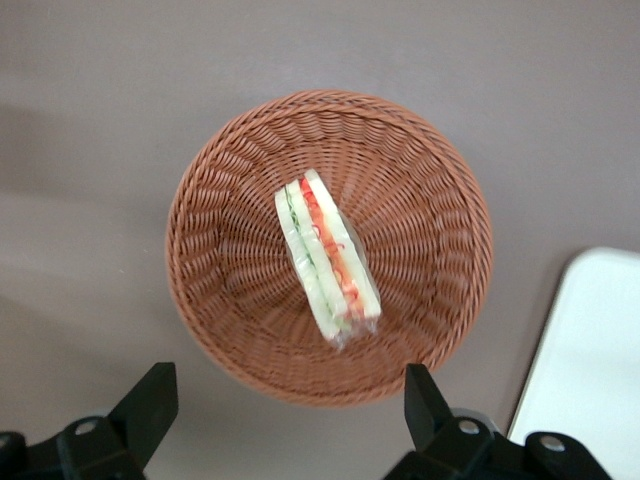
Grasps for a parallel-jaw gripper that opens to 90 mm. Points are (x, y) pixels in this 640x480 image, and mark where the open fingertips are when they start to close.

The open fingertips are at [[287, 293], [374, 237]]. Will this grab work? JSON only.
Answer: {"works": true}

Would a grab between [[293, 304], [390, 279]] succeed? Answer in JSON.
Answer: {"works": true}

